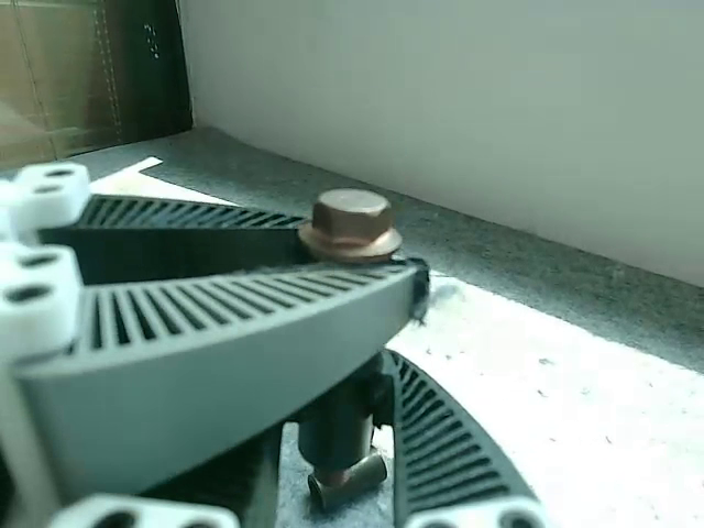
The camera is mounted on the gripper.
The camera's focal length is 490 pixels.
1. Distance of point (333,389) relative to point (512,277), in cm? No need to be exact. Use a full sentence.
distance from point (512,277) to point (333,389) is roughly 33 centimeters
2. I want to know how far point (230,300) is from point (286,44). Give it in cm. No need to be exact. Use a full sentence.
Going straight from point (230,300) to point (286,44) covers 58 centimeters.
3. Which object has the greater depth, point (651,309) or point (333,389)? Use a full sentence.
When point (651,309) and point (333,389) are compared by camera distance, the farther is point (651,309).
